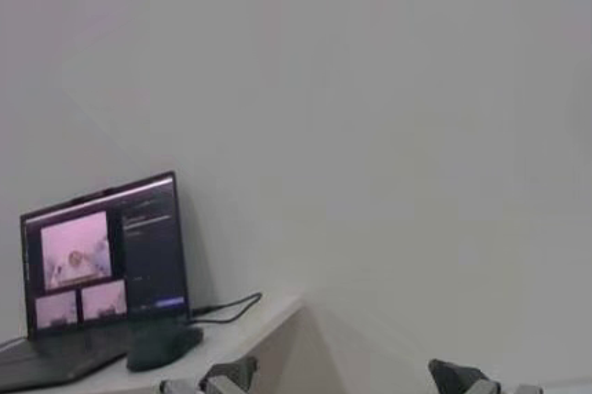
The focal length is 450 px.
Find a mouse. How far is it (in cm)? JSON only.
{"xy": [159, 347], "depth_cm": 49.5}
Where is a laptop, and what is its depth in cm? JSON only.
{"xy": [103, 263], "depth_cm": 78.6}
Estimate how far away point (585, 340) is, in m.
0.660
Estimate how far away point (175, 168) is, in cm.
78.3
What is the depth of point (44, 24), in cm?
80.8
